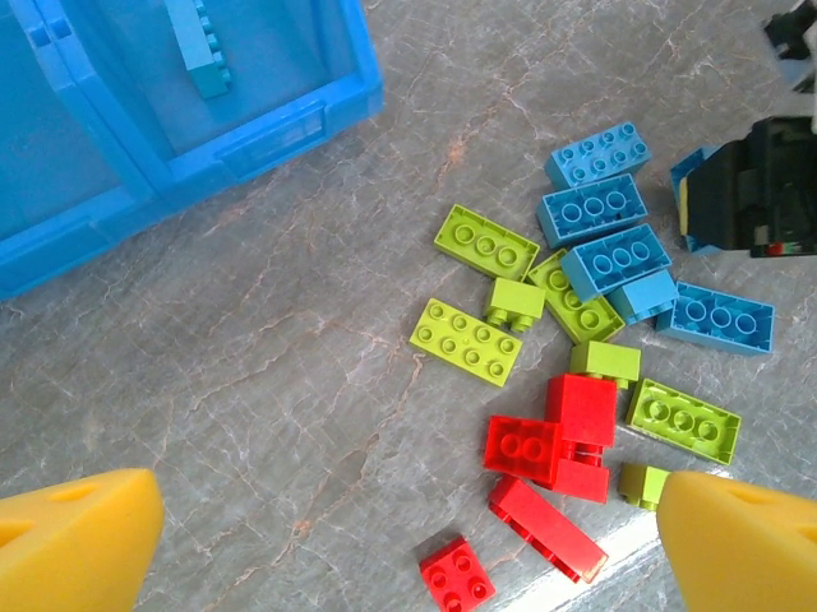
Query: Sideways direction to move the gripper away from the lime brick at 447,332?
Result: left
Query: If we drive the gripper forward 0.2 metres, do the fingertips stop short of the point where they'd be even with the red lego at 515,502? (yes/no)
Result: no
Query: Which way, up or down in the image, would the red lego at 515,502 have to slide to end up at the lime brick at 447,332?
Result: up
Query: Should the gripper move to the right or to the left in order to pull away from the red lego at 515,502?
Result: left
